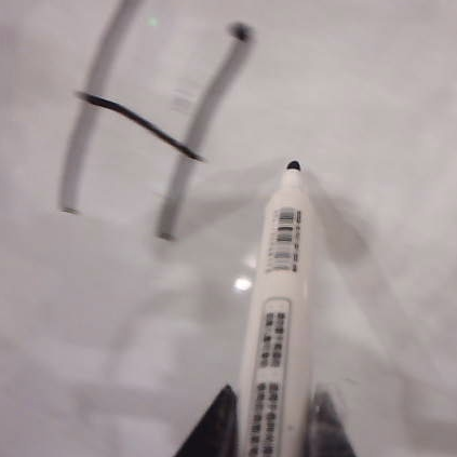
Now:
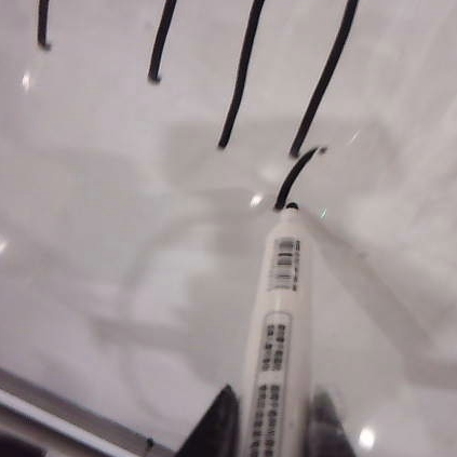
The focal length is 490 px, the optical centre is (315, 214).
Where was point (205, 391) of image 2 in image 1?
out of view
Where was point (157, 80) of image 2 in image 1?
[167, 237]
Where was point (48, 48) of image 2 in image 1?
[73, 213]
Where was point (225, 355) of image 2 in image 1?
out of view
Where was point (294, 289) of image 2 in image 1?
moved
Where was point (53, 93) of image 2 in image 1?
[75, 248]
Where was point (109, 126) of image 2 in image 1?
[123, 274]
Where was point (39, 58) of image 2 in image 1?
[65, 221]
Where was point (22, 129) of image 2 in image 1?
[43, 276]
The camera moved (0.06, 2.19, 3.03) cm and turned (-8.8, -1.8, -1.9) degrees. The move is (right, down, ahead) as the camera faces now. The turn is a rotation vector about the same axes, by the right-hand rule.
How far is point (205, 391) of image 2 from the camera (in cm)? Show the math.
Match in image 1: out of view, so can't triangulate
Depth by eye ~ 24.9 cm
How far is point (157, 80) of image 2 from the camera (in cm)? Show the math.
Match in image 1: (167, 237)
Lens distortion: small
Without the rotation = (167, 237) rotated by (8.8, 1.8, 1.9) degrees = (183, 157)
Parallax in y = 157 - 80 = 77 px
Pixels from centre = 157 - 214 = -57 px
Depth = (focal length * move down - pixels from centre * move ahead) / parallax = (490 * 2.19 - (-57) * 3.03) / 77 = (1073.1 - (-172.71)) / 77 = 1245.81 / 77 = 16.2 cm
